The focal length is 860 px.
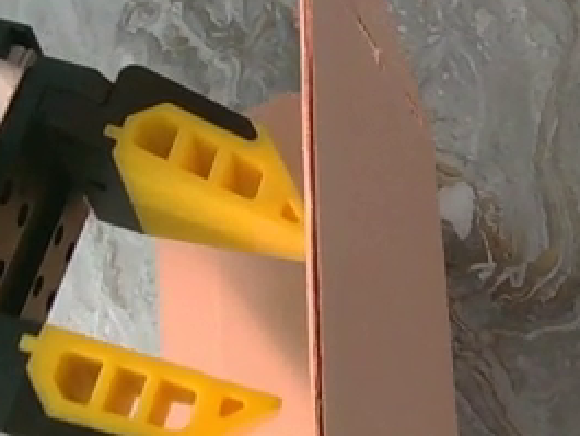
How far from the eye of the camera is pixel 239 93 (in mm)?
392

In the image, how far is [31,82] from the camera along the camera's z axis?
21.3 centimetres

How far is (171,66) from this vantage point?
1.381 feet

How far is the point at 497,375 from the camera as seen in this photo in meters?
0.292

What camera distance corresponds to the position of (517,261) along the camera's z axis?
299mm

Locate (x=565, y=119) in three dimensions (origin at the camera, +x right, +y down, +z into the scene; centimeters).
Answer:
(9.9, -3.5, 30.3)

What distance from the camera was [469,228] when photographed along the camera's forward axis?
12.30 inches

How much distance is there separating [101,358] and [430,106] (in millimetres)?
185

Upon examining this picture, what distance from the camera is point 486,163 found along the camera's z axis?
0.315 meters

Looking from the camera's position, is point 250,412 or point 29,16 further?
point 29,16

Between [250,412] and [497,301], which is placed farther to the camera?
[497,301]

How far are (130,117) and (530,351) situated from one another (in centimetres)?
15.7

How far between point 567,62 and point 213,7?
0.595ft

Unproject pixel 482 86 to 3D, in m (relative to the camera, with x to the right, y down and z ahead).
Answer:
(0.074, -0.050, 0.325)

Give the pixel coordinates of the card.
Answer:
[368,242]

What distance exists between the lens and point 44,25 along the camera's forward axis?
487 millimetres

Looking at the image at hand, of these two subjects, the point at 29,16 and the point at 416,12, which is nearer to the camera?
the point at 416,12

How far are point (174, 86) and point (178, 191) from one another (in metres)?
0.028
